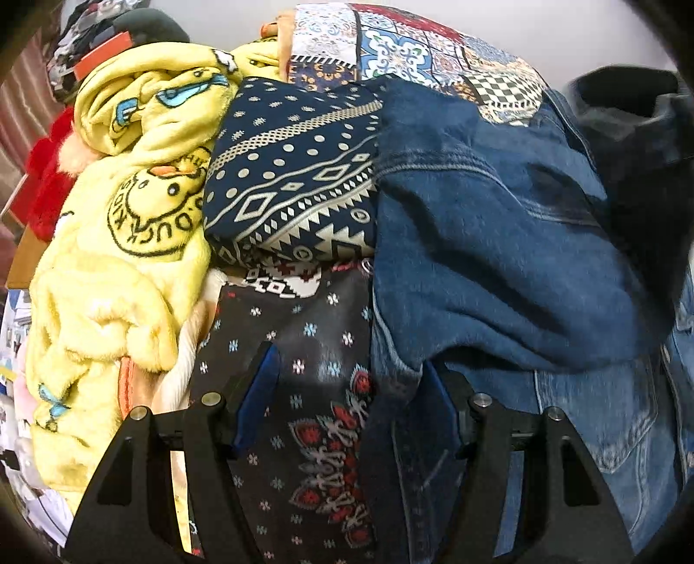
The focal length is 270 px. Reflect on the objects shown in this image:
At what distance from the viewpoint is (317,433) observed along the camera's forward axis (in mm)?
102

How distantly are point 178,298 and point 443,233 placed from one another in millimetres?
154

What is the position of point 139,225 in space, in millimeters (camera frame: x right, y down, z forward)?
(-148, -39, 144)

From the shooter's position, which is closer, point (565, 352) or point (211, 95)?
point (565, 352)

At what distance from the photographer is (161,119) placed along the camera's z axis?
0.156m

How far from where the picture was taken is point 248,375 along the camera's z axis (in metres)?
0.086

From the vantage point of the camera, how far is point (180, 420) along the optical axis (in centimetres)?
6.5

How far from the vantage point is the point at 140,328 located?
0.116 metres

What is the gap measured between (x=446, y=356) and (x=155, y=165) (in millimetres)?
246

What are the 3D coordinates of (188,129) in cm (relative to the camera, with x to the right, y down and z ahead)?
(-13.1, -12.3, 16.3)

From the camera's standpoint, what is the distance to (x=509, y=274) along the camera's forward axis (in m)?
0.100

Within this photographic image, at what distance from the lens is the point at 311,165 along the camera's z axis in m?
0.169

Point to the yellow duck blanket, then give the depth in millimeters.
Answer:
(125,243), 141 millimeters

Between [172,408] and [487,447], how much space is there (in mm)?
147

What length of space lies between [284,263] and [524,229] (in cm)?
13.7

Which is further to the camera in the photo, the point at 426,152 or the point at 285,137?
the point at 285,137

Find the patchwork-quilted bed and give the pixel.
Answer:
(417,48)

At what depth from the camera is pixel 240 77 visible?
0.215 meters

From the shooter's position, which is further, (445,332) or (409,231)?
(409,231)

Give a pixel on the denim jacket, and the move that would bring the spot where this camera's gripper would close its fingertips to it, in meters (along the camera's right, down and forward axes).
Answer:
(490,243), offset (0.062, -0.050, -0.028)
